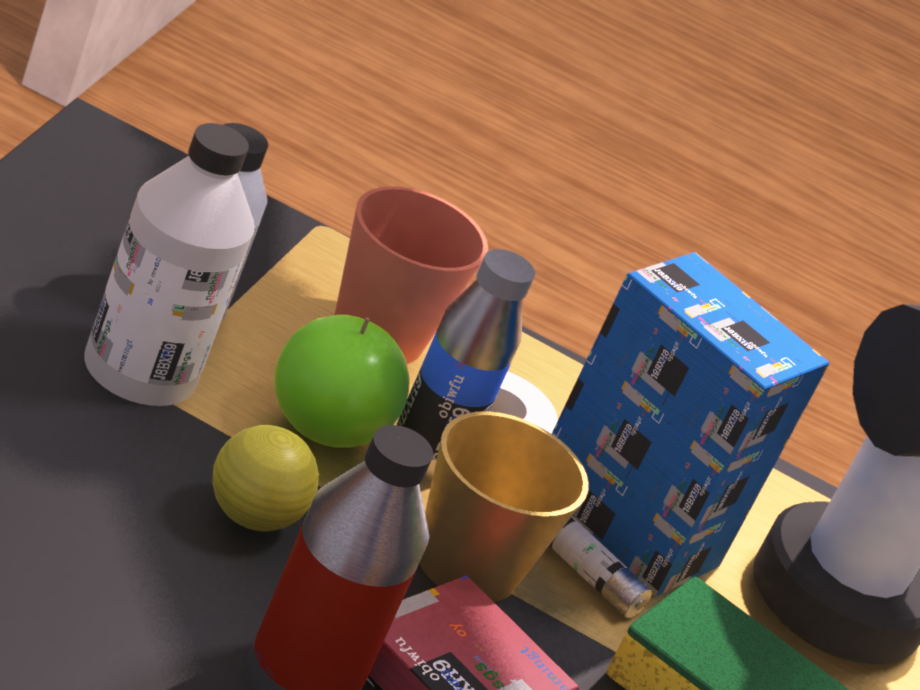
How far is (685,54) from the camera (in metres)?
3.543

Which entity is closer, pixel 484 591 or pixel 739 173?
pixel 484 591

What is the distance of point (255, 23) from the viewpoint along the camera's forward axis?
10.454 ft

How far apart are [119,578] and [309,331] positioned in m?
0.199

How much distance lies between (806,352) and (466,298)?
0.623 feet

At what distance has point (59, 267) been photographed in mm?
1513

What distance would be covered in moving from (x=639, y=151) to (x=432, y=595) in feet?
6.484

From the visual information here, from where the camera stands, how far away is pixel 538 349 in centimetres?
162.1

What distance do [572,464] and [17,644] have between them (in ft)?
1.070

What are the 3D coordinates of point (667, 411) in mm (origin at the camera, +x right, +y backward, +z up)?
(115, -1422, -37)

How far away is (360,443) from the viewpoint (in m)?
1.447

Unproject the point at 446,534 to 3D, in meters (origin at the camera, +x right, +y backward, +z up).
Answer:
(-0.007, -1.378, -0.101)

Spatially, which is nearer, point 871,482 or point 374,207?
point 871,482

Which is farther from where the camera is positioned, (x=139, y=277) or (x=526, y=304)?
(x=526, y=304)

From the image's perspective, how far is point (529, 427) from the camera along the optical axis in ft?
4.642

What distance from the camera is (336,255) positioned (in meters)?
1.627

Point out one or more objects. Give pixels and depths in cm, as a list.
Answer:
- battery (601, 569): 143.3 cm
- cup (399, 279): 150.4 cm

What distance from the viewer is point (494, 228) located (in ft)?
9.824
